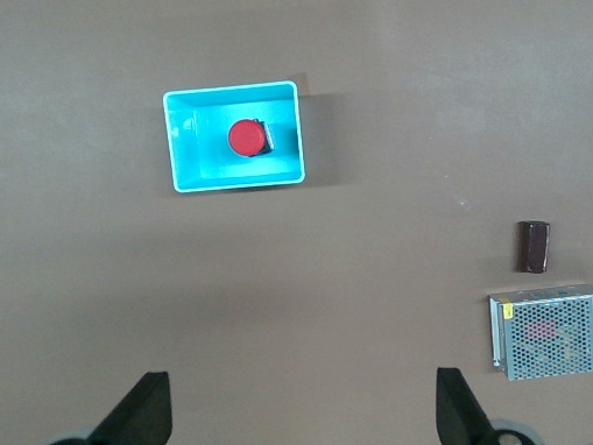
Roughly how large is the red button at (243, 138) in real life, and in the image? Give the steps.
Actual size ≈ 3.9 cm
Endpoints: (228, 138), (266, 138)
Size in the image = 266 − 228 = 38 px
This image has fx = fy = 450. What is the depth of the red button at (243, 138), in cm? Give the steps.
Distance from the camera = focal length × actual size ÷ size in the image = 450 × 3.9 ÷ 38 = 46.2 cm
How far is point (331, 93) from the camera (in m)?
0.544
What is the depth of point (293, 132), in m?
0.550
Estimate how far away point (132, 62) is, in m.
0.542
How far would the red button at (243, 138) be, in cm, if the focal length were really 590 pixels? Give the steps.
Distance from the camera = focal length × actual size ÷ size in the image = 590 × 3.9 ÷ 38 = 60.6 cm
